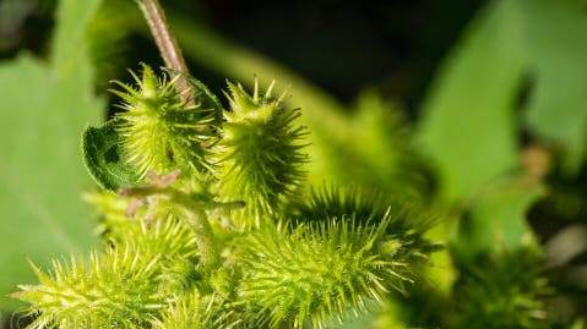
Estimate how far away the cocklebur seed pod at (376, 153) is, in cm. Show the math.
Endpoints: (324, 171), (434, 171)
True size ~ 2.1 cm
Size in pixels = 434 - 324 = 110 px
Focal length ~ 2700 px
Distance from the camera = focal length * true size / size in pixels = 2700 * 2.1 / 110 = 51.5 cm
